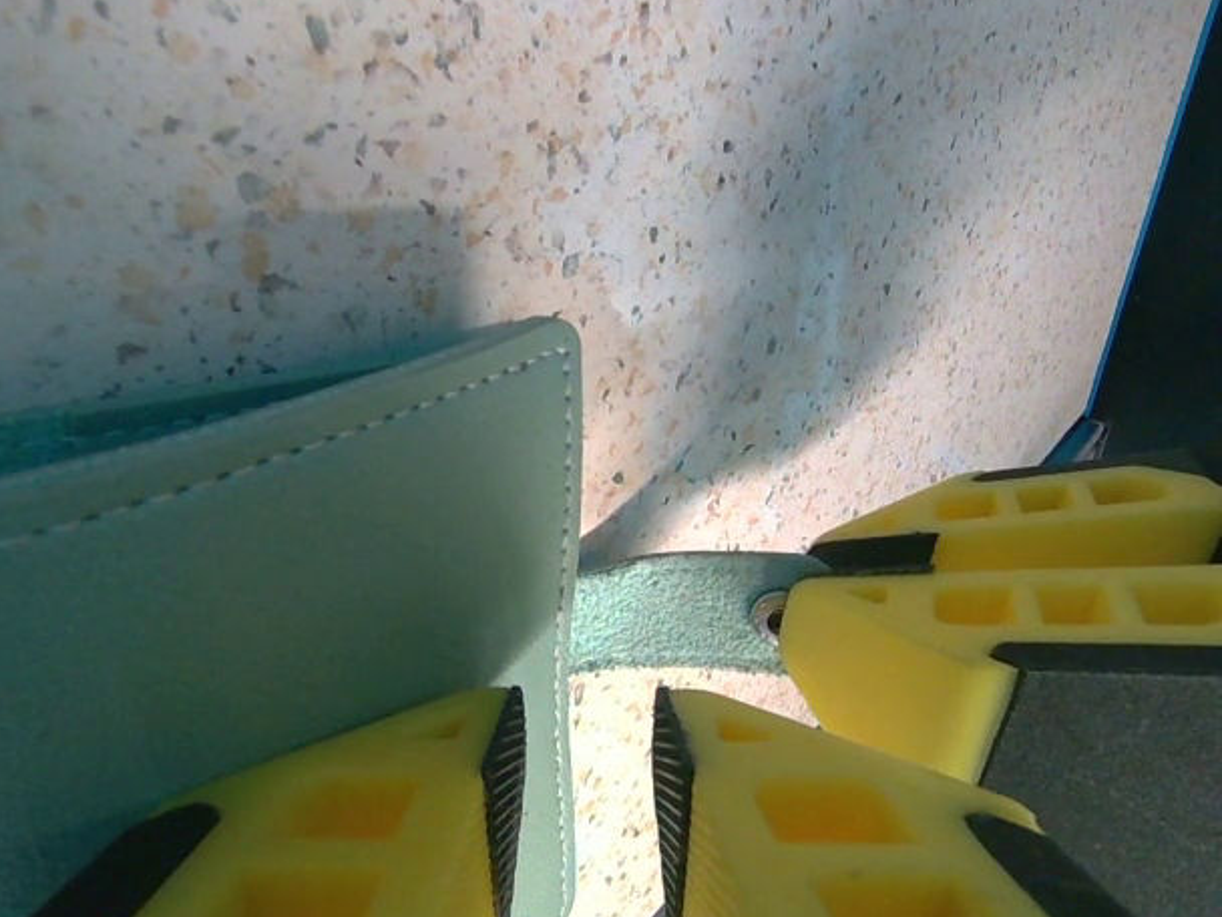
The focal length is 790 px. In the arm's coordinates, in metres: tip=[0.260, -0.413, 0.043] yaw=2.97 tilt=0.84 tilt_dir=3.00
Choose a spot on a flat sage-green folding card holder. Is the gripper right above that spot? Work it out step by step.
Flat sage-green folding card holder: pixel (238, 604)
Where the gripper would land: (516, 676)
Error right in the image ≈ -0.032 m
Error up in the image ≈ 0.030 m
Image right, in the arm's axes = (cos(yaw), sin(yaw)) = (cos(2.97), sin(2.97)) = (-0.985, 0.171)
Image up, in the arm's axes = (-sin(yaw), cos(yaw)) = (-0.171, -0.985)
Move = error right * image right + error up * image up = -0.032 * (-0.985, 0.171) + 0.030 * (-0.171, -0.985) = (0.026, -0.035) m
New position = tip + move = (0.260, -0.413) + (0.026, -0.035) = (0.286, -0.448) m
Length of the move = sqrt(0.026^2 + (-0.035)^2) = 0.044 m
Lined up (within 0.02 m)? 0.044 >= 0.02, so no
